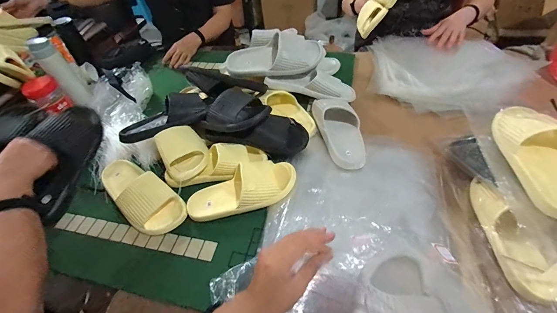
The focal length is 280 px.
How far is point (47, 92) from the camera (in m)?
0.80
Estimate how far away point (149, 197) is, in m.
0.60
